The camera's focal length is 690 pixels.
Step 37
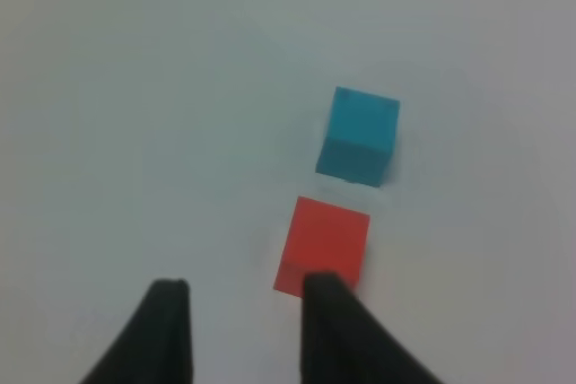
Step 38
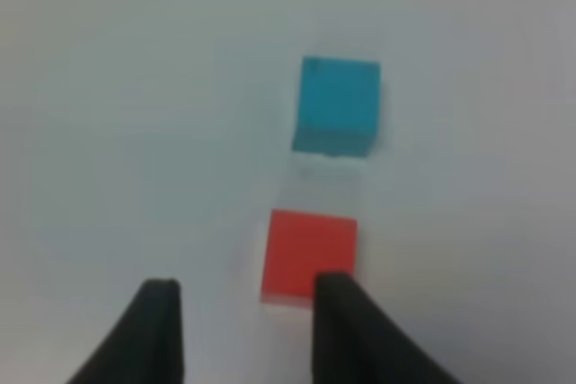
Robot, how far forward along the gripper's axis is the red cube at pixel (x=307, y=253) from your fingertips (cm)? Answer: 16.3
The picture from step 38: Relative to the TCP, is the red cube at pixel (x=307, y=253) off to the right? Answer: yep
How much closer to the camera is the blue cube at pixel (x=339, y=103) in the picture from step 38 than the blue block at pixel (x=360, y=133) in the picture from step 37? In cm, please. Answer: 6.6
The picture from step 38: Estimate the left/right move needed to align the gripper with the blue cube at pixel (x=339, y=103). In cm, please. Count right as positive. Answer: 6.4
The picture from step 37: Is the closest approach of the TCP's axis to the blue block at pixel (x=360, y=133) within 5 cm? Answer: nope
